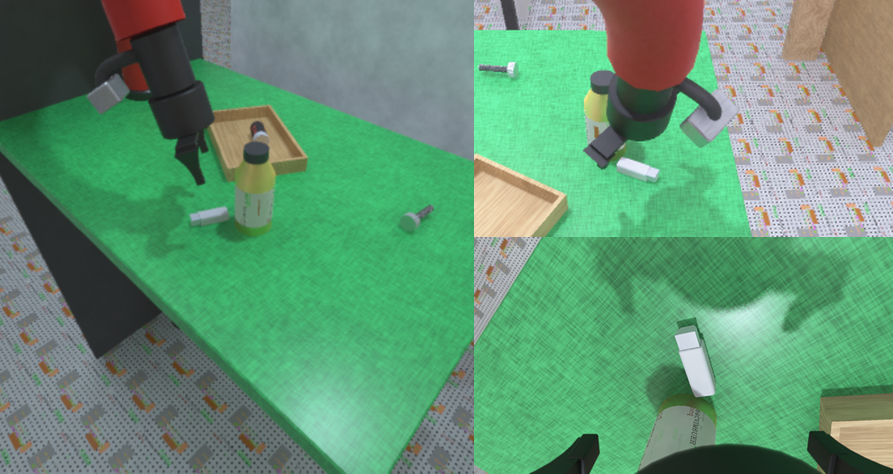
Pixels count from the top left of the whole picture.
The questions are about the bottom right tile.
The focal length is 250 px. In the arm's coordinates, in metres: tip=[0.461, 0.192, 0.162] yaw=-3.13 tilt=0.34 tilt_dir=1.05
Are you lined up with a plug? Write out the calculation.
Plug: at (695, 361)
Where the gripper would land: (714, 352)
Gap right in the picture ≈ -0.012 m
Gap up in the picture ≈ 0.001 m
Picture right, in the arm's axes = (cos(yaw), sin(yaw)) = (cos(-3.13), sin(-3.13)) = (-1.000, -0.012)
Picture up, in the arm's axes = (-sin(yaw), cos(yaw)) = (0.012, -1.000)
Move = gap right × picture right + gap up × picture up = -0.012 × (-1.000, -0.012) + 0.001 × (0.012, -1.000) = (0.012, -0.001) m
New position = tip + move = (0.461, 0.192) + (0.012, -0.001) = (0.473, 0.191) m
Length of the move = √(0.012² + (-0.001)²) = 0.012 m
Lined up (within 0.02 m)? 0.012 < 0.02, so yes
